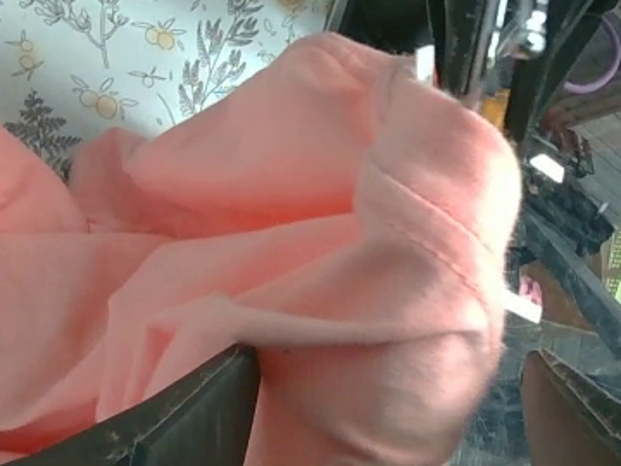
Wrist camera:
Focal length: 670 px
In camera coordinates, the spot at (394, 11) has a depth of 47.6cm.
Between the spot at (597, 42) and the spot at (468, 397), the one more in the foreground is the spot at (468, 397).
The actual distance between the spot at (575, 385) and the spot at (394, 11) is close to 40.8cm.
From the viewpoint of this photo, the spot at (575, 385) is 11.1cm away.
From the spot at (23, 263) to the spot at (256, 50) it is 21.3cm.
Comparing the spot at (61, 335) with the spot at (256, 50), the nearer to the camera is the spot at (61, 335).
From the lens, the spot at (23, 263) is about 31.7cm away.
